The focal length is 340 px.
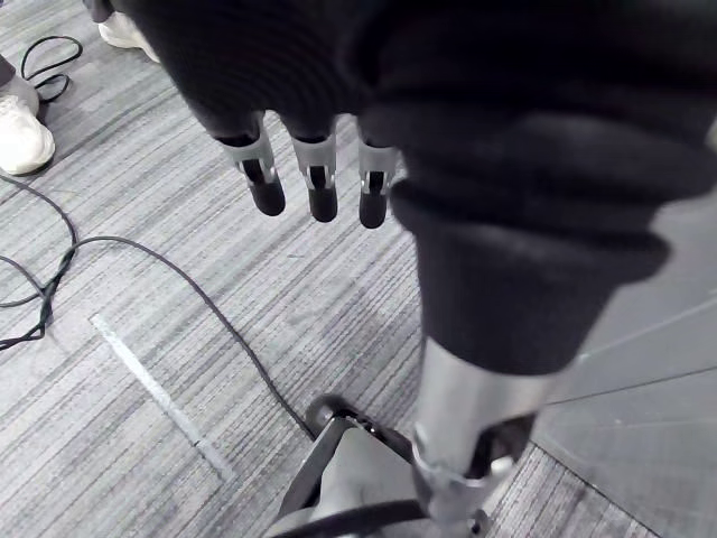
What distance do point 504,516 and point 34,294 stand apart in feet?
2.32

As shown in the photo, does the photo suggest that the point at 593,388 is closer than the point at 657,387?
No

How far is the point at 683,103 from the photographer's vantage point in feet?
0.15

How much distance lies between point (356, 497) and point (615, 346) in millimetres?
164

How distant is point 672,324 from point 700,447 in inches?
3.47

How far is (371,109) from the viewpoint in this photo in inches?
2.26

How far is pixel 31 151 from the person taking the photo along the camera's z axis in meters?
0.59

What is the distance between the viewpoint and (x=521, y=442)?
95mm

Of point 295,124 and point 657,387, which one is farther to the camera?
point 657,387

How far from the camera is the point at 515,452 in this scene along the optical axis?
0.330ft

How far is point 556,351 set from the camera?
6.6 cm

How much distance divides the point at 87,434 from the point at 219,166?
17.37 inches

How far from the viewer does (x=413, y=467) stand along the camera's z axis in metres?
0.12

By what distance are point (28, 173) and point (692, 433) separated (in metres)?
0.91

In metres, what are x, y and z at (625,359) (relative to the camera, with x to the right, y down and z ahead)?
(0.125, 0.038, 0.163)

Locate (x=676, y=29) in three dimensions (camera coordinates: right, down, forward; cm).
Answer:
(3.7, -3.0, 3.9)

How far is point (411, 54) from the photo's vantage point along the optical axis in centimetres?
4.5

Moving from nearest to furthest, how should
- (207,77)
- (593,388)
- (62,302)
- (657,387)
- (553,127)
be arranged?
1. (553,127)
2. (207,77)
3. (657,387)
4. (593,388)
5. (62,302)

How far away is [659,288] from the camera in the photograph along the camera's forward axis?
0.12m

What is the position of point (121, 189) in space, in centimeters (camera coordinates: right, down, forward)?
(-41.7, -15.2, 57.4)

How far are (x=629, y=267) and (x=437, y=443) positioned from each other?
6.4cm

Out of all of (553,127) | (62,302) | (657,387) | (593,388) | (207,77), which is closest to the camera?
(553,127)

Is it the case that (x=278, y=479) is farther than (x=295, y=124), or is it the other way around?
(x=278, y=479)
